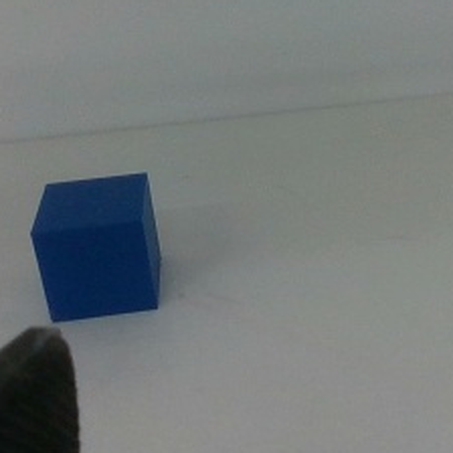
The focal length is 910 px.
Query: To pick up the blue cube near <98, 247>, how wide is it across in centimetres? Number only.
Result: 5.5
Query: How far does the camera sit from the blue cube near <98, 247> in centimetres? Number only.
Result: 43.4
